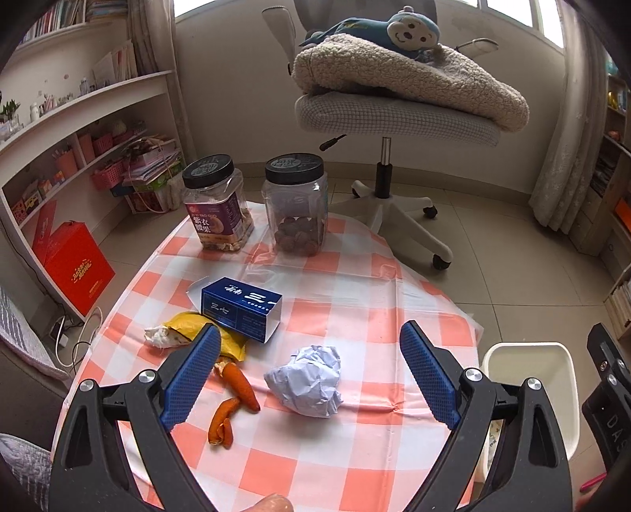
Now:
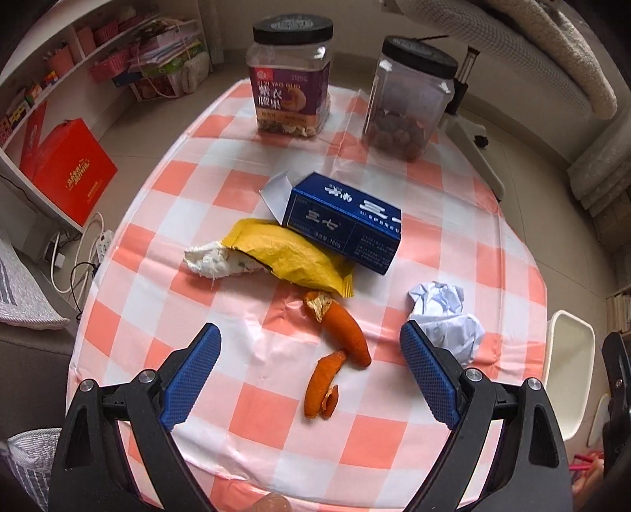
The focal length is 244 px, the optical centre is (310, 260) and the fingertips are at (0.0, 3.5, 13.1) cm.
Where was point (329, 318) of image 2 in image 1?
[226, 374]
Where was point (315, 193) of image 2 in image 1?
[215, 291]
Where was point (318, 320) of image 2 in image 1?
[221, 376]
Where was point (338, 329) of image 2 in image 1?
[232, 382]
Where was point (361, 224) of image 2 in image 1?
[240, 308]
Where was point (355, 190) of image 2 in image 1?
[249, 286]
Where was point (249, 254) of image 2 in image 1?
[178, 331]
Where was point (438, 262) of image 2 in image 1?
[325, 331]
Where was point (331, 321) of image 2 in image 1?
[227, 376]
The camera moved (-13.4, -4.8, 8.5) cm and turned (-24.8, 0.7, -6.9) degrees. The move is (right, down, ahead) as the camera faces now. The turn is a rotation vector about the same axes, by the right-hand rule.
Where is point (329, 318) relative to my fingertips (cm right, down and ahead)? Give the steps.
Same point in image 1: (226, 374)
Lens distortion: too large to triangulate
Depth by eye ≈ 20.9 cm
Right of the camera ≈ 1.7 cm
Down from the camera ≈ 5.1 cm
From the fingertips = (right, down, depth) - fingertips = (1.7, 5.1, 20.9) - (0.0, 3.5, 13.1) = (1.7, 1.6, 7.8) cm
If I closed now, would that point be between the fingertips? no
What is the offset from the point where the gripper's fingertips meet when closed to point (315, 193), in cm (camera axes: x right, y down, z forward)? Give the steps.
Same point in image 1: (215, 291)
Lens distortion: too large to triangulate
Depth by eye ≈ 21.4 cm
Right of the camera = (x - centre x) * depth / focal length = (315 - 310) * 21.4 / 244 = 0.4 cm
Down from the camera = (y - centre y) * depth / focal length = (193 - 260) * 21.4 / 244 = -5.9 cm
From the fingertips = (right, down, depth) - fingertips = (0.4, -5.9, 21.4) - (0.0, 3.5, 13.1) = (0.4, -9.4, 8.3) cm
If I closed now, would that point be between the fingertips? no
